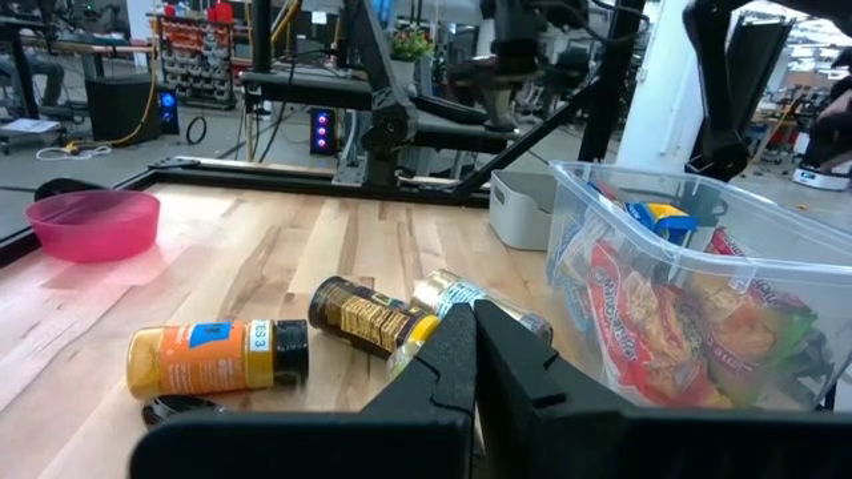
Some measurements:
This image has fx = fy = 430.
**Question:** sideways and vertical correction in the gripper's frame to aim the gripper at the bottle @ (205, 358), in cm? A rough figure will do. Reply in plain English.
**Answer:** It's 16 centimeters left and 11 centimeters down in the gripper's frame.

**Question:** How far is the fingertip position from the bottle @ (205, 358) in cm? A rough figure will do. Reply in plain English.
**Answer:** 24 centimeters in a straight line.

